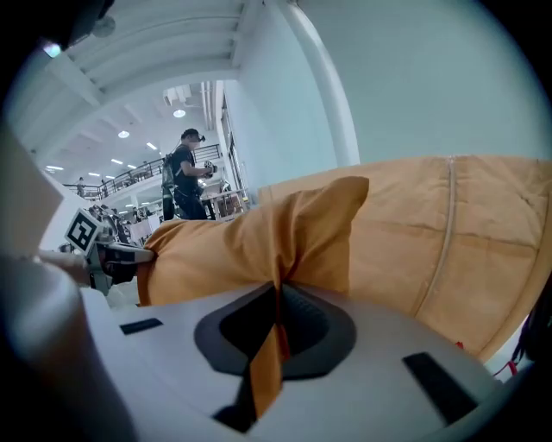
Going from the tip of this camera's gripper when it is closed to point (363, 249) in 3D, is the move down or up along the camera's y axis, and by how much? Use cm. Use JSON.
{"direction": "down", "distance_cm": 9.4}

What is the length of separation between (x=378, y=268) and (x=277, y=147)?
109.7 cm

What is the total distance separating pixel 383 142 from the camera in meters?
0.461

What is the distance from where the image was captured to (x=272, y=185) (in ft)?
4.017

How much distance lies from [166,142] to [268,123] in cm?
581.2

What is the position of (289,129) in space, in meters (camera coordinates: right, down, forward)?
(0.089, -0.614, 0.810)

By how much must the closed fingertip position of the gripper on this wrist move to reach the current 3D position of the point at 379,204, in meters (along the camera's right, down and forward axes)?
(0.380, -0.097, 0.293)

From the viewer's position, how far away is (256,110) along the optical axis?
1.147 m

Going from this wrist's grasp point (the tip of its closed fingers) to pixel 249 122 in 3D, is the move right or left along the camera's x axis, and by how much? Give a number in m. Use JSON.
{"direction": "left", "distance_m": 0.336}

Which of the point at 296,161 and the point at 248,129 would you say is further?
the point at 248,129

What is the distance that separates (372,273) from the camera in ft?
1.577

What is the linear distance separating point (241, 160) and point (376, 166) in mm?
2416

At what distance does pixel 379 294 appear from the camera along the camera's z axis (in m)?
0.452

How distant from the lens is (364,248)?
502mm

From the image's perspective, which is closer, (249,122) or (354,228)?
(354,228)

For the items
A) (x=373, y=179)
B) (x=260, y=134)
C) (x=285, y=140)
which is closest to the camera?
(x=373, y=179)

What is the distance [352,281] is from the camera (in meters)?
0.600

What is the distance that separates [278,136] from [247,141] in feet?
3.094

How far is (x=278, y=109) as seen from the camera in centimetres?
83.1

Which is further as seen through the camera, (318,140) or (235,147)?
(235,147)

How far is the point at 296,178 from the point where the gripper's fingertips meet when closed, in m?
0.822

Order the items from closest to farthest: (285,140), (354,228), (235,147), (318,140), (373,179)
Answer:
1. (373,179)
2. (354,228)
3. (318,140)
4. (285,140)
5. (235,147)

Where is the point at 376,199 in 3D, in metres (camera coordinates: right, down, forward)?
(0.366, -0.060, 0.405)

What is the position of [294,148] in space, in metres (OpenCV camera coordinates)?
(0.124, -0.474, 0.836)

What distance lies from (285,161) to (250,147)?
95.8 cm

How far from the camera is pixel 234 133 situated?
2.384 metres

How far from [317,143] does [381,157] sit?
33.8 centimetres
